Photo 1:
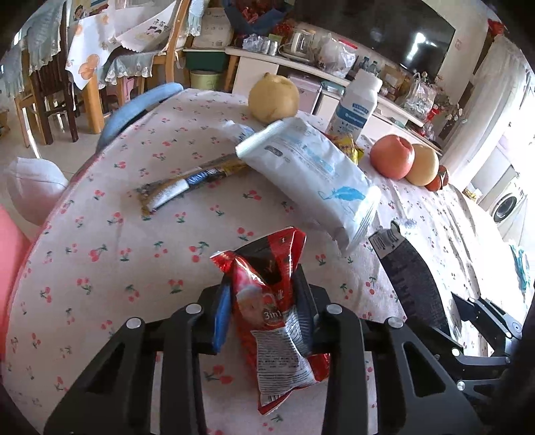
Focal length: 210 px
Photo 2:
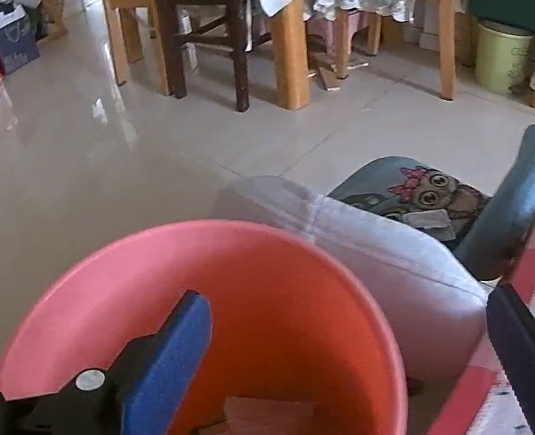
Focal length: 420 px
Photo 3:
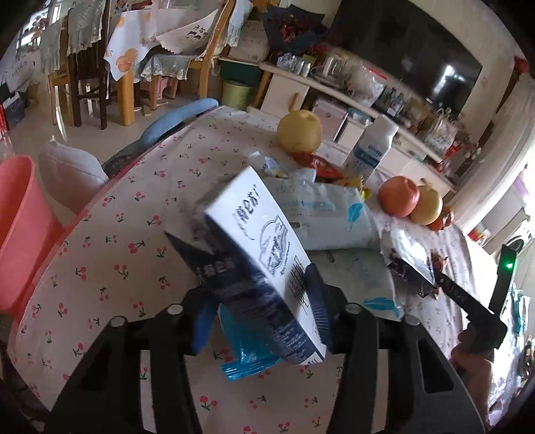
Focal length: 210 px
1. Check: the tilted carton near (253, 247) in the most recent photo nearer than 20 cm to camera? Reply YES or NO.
YES
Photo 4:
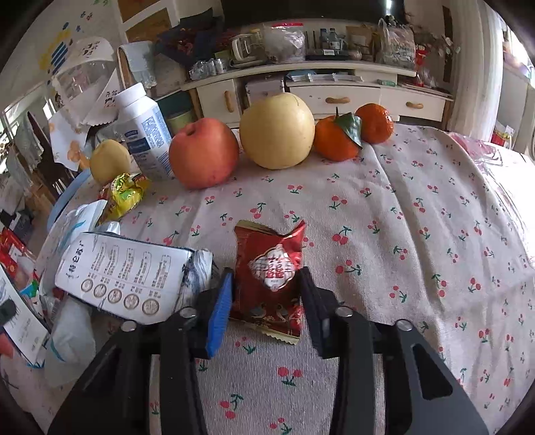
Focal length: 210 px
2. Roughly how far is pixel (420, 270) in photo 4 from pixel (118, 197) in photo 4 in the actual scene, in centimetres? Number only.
29.4
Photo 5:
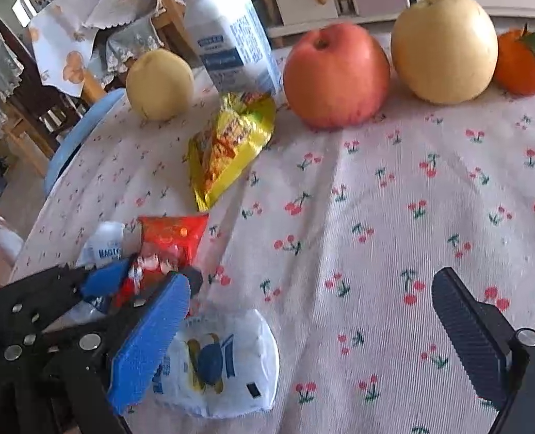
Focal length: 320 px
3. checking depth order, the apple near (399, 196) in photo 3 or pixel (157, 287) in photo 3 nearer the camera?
pixel (157, 287) in photo 3
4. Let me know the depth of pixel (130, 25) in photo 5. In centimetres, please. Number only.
111.9
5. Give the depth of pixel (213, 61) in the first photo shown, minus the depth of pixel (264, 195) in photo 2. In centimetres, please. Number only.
67.4
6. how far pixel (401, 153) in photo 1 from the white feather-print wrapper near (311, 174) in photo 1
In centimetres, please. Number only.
19.2
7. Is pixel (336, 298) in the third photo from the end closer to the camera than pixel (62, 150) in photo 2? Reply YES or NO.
YES
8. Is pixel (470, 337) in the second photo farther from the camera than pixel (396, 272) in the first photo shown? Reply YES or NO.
YES
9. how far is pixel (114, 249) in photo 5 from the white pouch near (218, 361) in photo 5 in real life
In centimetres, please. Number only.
11.9
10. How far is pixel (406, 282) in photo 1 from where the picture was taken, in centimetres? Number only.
12.1
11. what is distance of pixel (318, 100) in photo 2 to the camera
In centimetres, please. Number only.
137.0
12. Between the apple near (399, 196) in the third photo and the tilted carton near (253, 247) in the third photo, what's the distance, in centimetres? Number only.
31.0
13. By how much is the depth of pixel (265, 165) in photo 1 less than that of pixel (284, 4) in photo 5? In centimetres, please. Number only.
89.6
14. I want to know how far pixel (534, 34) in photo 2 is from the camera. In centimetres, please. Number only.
109.0
